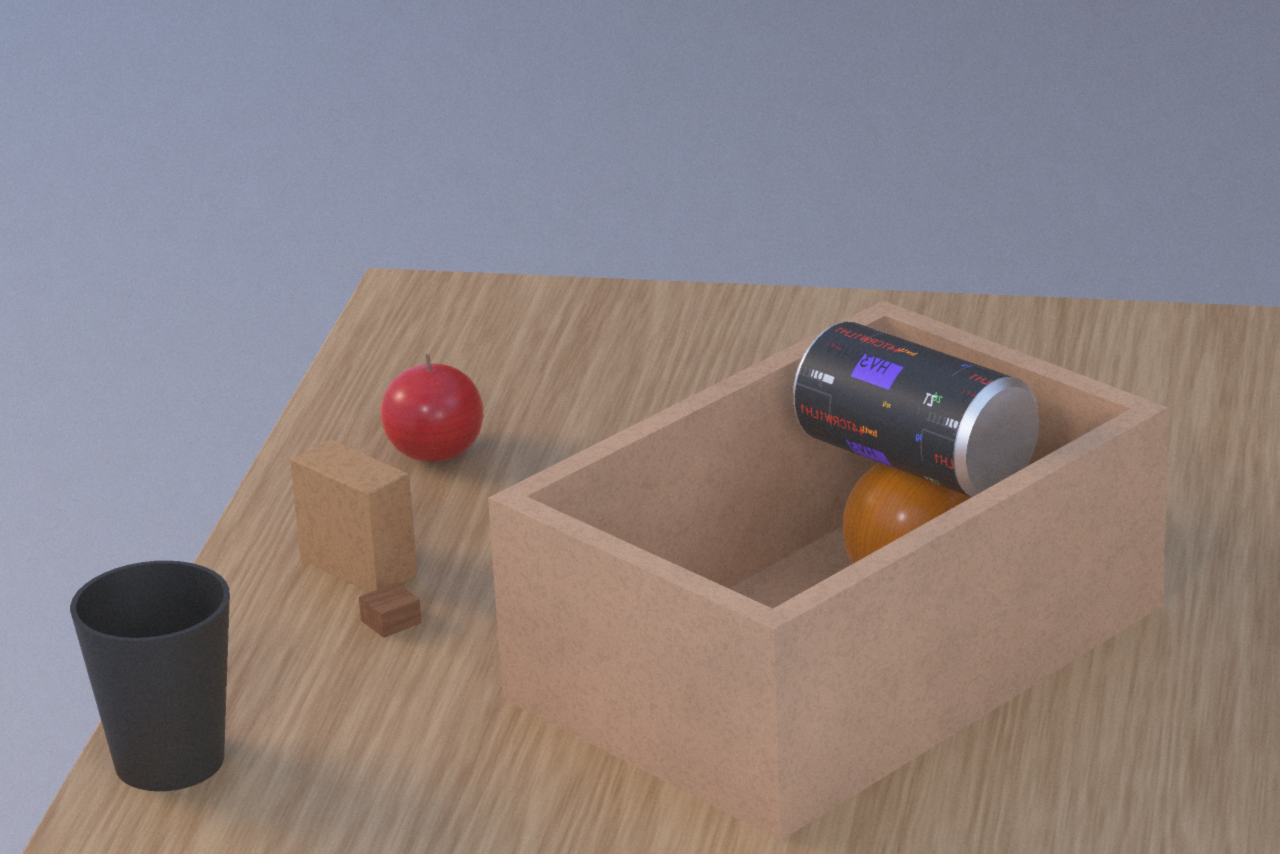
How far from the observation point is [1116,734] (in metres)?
1.923

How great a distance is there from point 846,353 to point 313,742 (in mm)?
346

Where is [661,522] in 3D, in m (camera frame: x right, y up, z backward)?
(0.011, -0.051, -2.007)

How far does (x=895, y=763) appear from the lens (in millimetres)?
1901

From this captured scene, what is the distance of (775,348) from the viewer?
2.329m

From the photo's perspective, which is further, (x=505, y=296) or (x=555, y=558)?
(x=505, y=296)

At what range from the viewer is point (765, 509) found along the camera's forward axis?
2067 millimetres

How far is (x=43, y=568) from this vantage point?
3.444 metres

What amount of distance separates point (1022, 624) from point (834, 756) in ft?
0.471

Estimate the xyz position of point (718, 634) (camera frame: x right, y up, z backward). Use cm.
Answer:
(3.8, -10.0, -182.8)

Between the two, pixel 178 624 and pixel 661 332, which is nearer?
pixel 178 624

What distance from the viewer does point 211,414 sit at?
370.2 centimetres

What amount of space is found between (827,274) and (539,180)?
408 millimetres

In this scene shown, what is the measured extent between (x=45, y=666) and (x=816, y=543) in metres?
1.342

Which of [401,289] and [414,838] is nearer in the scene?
[414,838]

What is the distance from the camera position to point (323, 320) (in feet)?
12.722

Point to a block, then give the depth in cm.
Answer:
(390, 610), 203.7 cm

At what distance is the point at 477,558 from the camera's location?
2113 millimetres

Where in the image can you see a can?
(915, 408)
